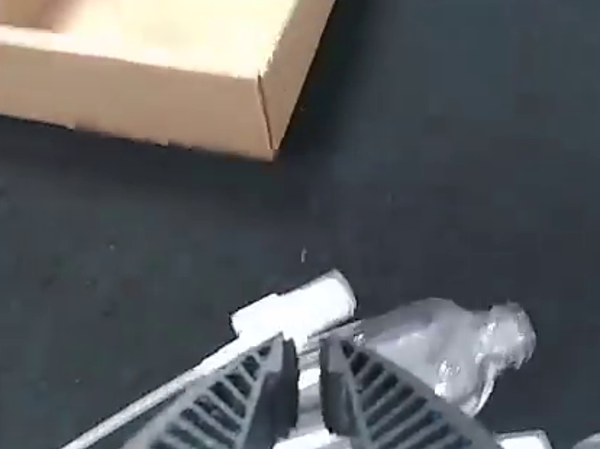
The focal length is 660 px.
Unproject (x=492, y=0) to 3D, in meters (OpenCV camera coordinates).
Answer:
(0.095, -0.111, 0.326)

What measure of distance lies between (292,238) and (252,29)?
0.118 meters

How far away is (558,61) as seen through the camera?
0.990 feet

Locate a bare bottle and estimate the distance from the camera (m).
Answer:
(447, 345), 0.221 m

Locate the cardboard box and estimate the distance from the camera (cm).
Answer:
(302, 36), 29.0 cm

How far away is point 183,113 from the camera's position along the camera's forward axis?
0.898ft

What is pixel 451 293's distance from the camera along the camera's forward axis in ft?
0.804

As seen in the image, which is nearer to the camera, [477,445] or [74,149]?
[477,445]

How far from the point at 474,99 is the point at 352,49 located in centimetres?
6.4

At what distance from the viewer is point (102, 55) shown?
25.8 cm

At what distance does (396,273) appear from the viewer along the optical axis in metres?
0.252

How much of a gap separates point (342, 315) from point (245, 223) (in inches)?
2.36

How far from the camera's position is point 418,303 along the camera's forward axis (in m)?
0.233

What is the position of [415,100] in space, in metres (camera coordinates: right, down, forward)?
(0.052, -0.056, 0.296)

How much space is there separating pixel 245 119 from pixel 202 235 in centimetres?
5.0

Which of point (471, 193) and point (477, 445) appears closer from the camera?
point (477, 445)

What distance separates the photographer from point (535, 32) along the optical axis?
0.312 m

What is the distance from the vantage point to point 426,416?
0.104 m

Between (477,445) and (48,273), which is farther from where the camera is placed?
(48,273)
